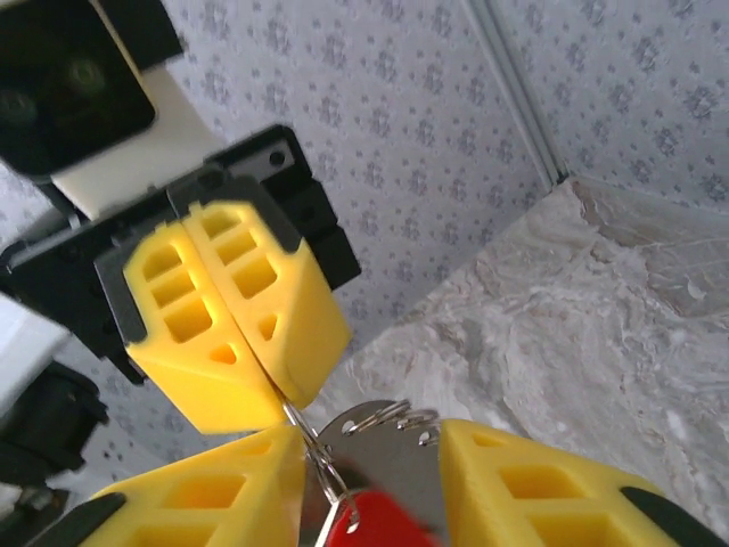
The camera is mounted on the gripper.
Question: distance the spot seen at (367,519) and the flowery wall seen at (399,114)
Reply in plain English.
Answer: Around 72.5 centimeters, point to point.

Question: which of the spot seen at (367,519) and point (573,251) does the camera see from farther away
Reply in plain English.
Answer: Point (573,251) is deeper.

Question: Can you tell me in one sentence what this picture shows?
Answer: A robot arm with yellow gripper fingers holds a metal ring with a red item attached, near a second pair of yellow fingers, with a marbled surface and flower-patterned walls behind.

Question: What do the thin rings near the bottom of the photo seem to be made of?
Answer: Shiny silver metal

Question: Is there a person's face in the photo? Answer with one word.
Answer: No

